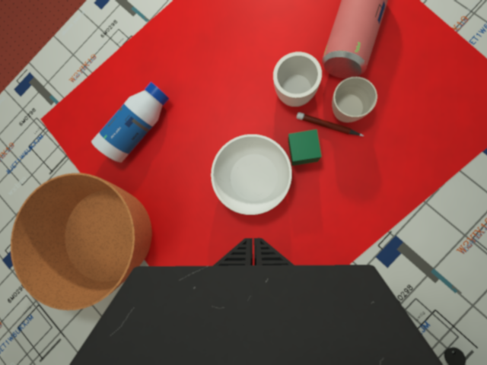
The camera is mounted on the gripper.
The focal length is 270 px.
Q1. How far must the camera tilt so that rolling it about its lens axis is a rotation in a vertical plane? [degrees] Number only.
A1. 80

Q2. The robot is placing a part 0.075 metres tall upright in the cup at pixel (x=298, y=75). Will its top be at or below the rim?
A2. Nope.

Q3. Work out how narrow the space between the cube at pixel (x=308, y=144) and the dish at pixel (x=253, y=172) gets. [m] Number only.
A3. 0.004

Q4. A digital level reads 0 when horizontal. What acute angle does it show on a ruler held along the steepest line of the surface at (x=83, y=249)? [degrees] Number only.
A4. 0

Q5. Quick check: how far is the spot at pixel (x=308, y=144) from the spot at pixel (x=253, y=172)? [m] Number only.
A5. 0.080

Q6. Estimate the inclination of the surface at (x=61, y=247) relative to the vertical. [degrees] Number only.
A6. 14

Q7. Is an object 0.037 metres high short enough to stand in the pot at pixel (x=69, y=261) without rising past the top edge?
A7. Yep.

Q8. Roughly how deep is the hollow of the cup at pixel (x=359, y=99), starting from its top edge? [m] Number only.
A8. 0.033

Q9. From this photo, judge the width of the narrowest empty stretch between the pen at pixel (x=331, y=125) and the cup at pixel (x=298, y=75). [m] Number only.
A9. 0.008

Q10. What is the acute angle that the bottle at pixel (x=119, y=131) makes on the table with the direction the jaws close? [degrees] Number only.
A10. 48

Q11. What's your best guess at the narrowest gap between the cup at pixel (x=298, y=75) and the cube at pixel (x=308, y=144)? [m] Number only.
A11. 0.039

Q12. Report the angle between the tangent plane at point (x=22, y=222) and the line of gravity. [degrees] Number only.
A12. 9

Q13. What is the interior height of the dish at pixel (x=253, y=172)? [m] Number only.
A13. 0.034

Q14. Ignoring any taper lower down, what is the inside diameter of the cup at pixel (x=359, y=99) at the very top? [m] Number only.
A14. 0.046

